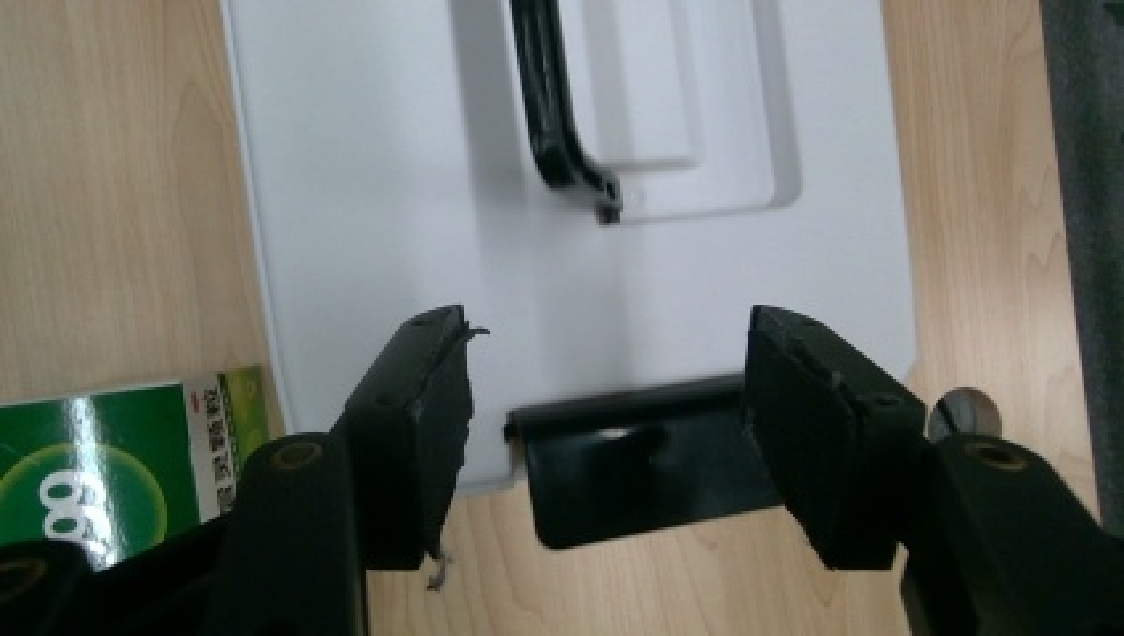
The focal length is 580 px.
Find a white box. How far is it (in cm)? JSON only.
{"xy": [398, 239], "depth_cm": 14.1}
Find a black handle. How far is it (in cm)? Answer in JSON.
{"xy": [558, 112], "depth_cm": 11.7}
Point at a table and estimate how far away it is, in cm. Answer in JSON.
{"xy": [107, 160], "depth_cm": 25.9}
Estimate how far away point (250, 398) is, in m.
0.251
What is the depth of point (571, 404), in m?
0.145
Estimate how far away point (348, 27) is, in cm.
13.9
